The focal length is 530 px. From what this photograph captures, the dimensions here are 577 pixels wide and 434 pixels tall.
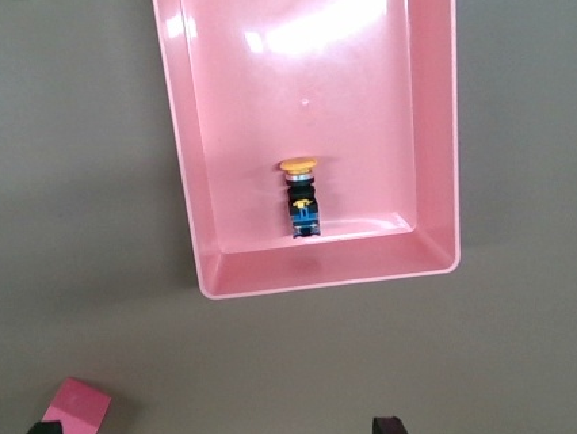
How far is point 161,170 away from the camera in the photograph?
550 mm

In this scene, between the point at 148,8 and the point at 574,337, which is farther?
the point at 574,337

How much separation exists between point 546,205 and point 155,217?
42.4cm

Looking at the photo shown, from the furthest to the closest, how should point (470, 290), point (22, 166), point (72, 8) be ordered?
point (470, 290)
point (22, 166)
point (72, 8)

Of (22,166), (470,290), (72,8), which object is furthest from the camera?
(470,290)

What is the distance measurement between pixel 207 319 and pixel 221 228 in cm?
11.0

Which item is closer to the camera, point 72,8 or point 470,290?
point 72,8

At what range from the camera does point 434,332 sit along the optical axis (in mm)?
618

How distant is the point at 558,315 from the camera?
0.620m

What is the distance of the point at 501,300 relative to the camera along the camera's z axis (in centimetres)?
61.1

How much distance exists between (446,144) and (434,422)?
0.364 m

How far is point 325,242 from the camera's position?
580 millimetres

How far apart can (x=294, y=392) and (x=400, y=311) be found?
161 mm

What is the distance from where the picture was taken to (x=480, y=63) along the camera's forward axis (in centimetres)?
53.9

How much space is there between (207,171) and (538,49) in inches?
13.90

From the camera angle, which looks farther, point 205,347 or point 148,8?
point 205,347

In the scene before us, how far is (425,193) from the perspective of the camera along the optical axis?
543 millimetres

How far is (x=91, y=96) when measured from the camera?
526mm

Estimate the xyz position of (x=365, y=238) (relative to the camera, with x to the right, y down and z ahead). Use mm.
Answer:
(83, 23, 582)

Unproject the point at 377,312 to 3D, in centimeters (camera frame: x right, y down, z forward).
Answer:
(10.1, 11.0, 60.7)

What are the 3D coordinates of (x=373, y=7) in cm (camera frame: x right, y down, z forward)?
(8.1, -20.2, 51.8)

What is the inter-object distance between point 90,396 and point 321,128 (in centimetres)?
41.0

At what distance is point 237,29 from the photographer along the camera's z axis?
20.35 inches
